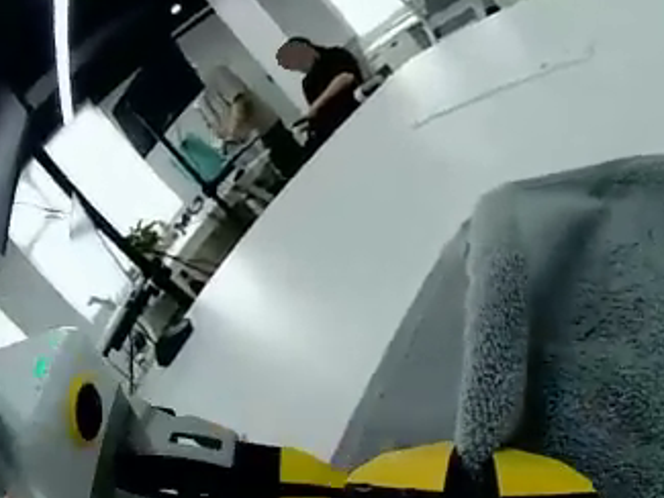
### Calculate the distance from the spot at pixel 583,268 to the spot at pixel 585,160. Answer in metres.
Roughly 0.142m in a straight line.

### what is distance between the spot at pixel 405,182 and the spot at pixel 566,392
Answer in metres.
~0.359m

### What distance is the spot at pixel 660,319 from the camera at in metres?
It's about 0.113m away.

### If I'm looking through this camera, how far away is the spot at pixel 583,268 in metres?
Close to 0.147m.

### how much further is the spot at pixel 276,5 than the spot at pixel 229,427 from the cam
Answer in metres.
Roughly 3.126m.

